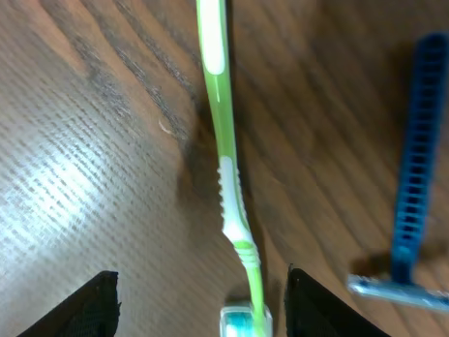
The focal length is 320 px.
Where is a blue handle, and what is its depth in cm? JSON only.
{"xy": [434, 54], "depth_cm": 11.7}
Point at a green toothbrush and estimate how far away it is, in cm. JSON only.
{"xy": [222, 95], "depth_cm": 12.2}
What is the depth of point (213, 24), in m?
0.11
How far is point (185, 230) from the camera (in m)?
0.14
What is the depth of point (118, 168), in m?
0.14
